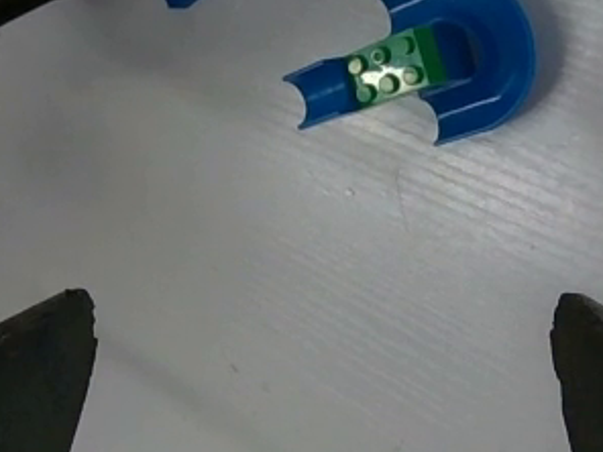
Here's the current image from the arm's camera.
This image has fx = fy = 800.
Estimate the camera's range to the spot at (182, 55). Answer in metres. 0.297 metres
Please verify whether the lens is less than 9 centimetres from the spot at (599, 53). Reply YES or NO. NO
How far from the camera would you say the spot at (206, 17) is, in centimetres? 28.5 centimetres
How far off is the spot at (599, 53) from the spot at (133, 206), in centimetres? 19.8 centimetres
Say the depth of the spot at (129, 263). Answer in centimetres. 34.2 centimetres
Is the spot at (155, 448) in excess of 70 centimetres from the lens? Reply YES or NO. NO
